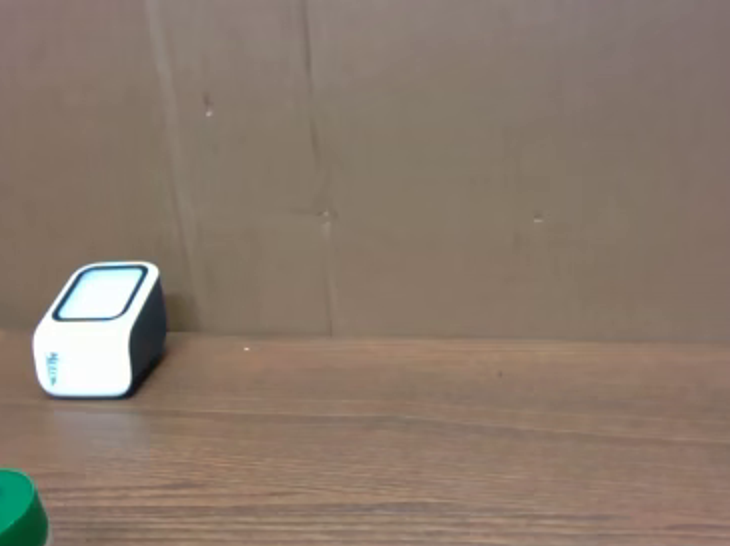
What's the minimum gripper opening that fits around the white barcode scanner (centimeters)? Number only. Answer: 11.1
